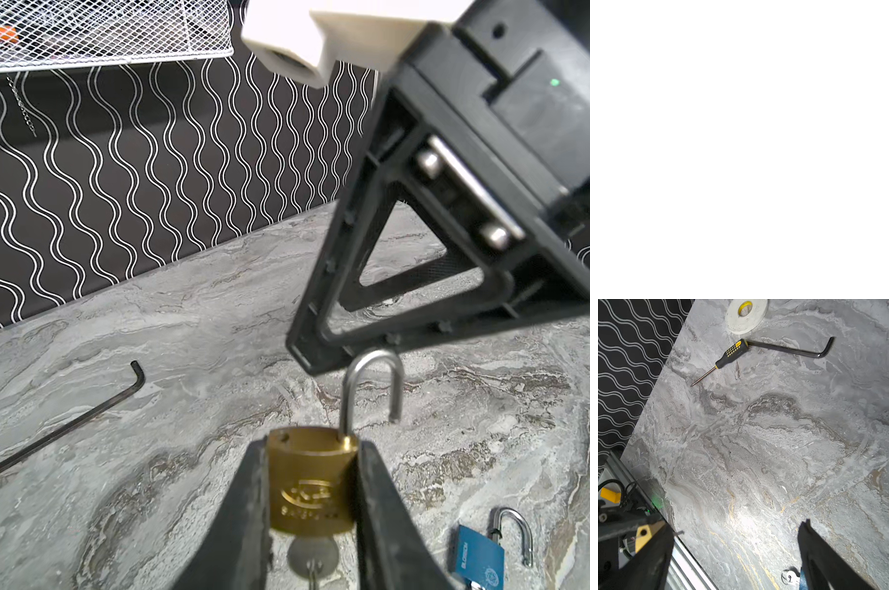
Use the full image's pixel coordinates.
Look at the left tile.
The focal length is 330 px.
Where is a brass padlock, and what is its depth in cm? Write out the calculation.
Location: (313, 485)
Opposite edges: (287, 532), (366, 351)
Size in the image = sqrt((366 - 287)**2 + (532 - 351)**2) = 197 px
Real size ~ 4.6 cm
Depth = focal length * real size / size in the image = 330 * 4.6 / 197 = 7.7 cm
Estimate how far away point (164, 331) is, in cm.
47.3
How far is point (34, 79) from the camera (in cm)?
42.2
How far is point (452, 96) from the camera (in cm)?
6.9
